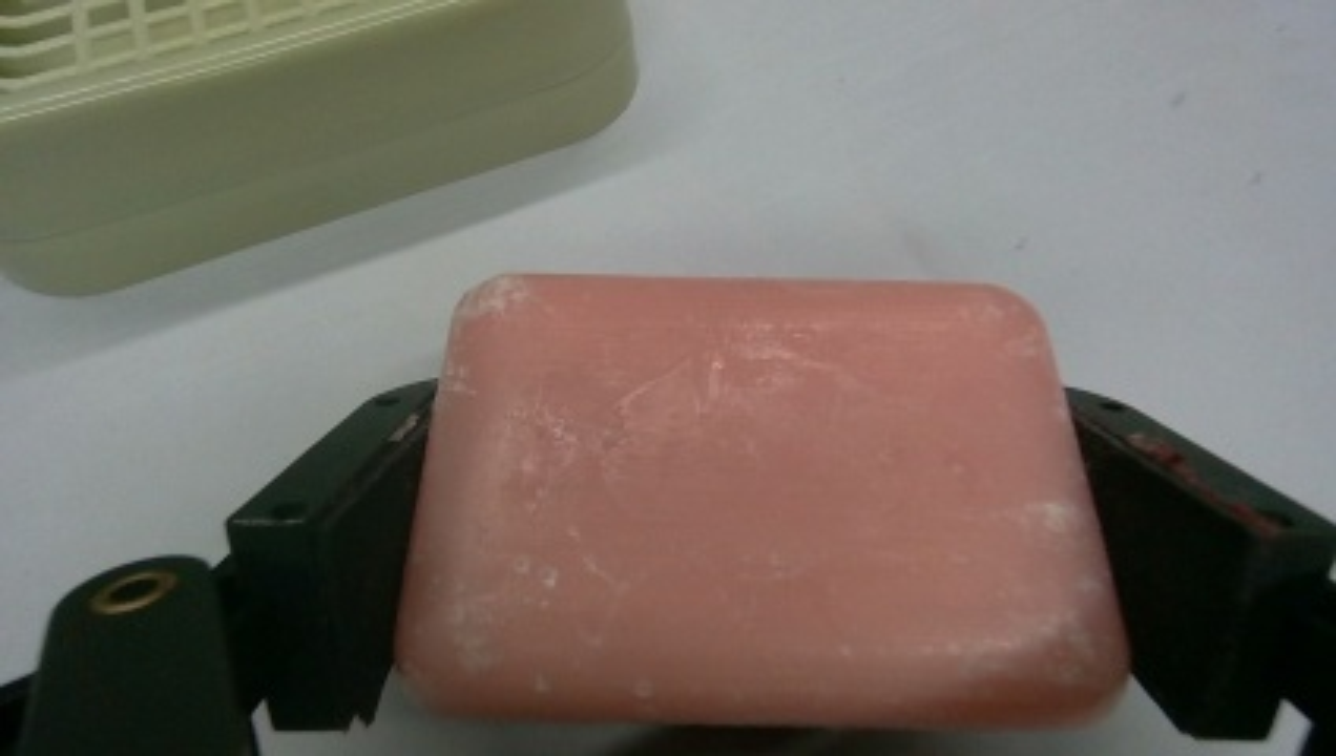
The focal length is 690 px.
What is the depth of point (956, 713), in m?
0.07
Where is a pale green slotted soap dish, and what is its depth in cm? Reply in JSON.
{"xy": [215, 121], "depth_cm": 10.3}
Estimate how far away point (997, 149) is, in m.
0.14
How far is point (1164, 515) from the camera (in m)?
0.07
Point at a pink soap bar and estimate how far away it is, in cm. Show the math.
Position in the image: (757, 527)
Edges: (419, 496), (1090, 508)
Size in pixels = sqrt((1090 - 419)^2 + (508 - 496)^2) = 671 px
Real size ≈ 7.2 cm
Depth = focal length * real size / size in pixels = 690 * 7.2 / 671 = 7.4 cm
